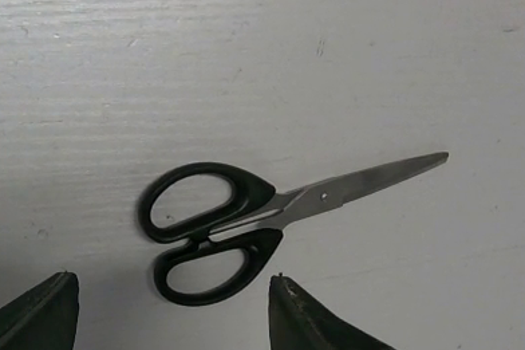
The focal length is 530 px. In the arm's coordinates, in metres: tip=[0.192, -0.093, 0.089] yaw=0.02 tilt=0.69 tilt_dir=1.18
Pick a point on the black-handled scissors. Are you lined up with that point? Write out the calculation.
Black-handled scissors: at (257, 205)
Going straight down, the gripper lands at: (118, 221)
Error right in the image ~ 0.061 m
Error up in the image ~ 0.003 m
Image right, in the arm's axes = (cos(yaw), sin(yaw)) = (cos(0.02), sin(0.02)) = (1.000, 0.020)
Image up, in the arm's axes = (-sin(yaw), cos(yaw)) = (-0.020, 1.000)
Move = error right * image right + error up * image up = 0.061 * (1.000, 0.020) + 0.003 * (-0.020, 1.000) = (0.061, 0.004) m
Goal = tip + move = (0.192, -0.093) + (0.061, 0.004) = (0.253, -0.089) m
Length of the move = sqrt(0.061**2 + 0.004**2) = 0.061 m
Lined up (within 0.02 m)? 0.061 >= 0.02, so no
